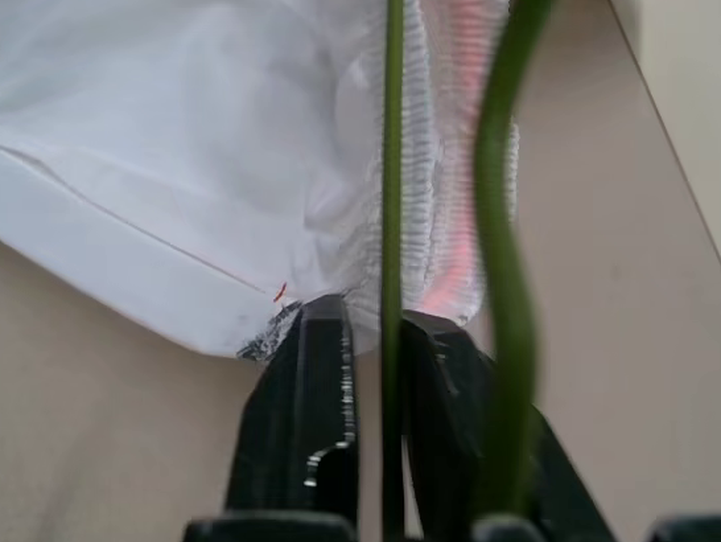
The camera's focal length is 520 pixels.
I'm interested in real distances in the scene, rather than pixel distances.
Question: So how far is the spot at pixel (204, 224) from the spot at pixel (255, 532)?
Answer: 170 millimetres

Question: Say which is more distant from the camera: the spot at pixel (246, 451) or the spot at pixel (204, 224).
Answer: The spot at pixel (204, 224)

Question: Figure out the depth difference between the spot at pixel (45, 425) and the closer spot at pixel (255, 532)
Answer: 126 millimetres

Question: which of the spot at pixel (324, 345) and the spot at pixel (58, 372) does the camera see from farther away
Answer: The spot at pixel (58, 372)

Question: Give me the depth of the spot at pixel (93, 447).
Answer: 175 millimetres

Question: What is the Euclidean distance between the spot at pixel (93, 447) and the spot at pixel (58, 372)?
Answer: 29 millimetres

